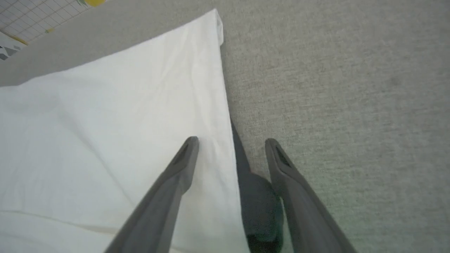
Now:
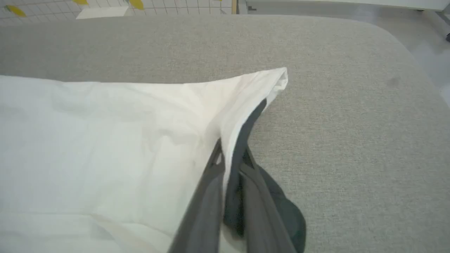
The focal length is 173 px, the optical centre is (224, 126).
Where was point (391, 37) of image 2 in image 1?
out of view
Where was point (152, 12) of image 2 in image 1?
out of view
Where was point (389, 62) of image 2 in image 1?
out of view
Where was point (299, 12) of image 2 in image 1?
out of view
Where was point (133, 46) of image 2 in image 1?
[132, 11]
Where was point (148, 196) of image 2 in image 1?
hidden
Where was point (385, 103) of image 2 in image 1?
out of view
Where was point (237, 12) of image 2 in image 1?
out of view
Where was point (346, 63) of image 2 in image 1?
out of view
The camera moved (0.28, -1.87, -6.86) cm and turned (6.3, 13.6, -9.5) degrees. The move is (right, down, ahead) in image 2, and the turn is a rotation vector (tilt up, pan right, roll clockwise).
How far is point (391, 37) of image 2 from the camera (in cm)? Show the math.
Same point in image 1: out of view, so can't triangulate
Depth by eye: about 28.5 cm
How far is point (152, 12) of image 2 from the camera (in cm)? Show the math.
Same point in image 1: out of view, so can't triangulate
Depth by eye: about 76.6 cm
